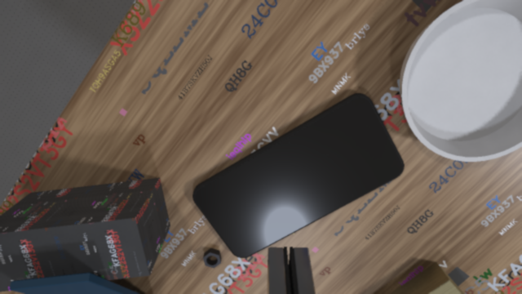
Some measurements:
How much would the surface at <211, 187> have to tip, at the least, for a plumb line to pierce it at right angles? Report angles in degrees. 2 deg
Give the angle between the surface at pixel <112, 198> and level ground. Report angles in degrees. 90 deg
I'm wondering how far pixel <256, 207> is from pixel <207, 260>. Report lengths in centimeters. 6.3cm
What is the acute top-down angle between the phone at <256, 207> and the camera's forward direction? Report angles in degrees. 61 deg
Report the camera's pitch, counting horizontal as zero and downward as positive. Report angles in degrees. 71 deg
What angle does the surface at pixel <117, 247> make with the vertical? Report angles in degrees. 90 deg
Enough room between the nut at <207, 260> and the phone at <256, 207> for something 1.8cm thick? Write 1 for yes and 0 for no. 0
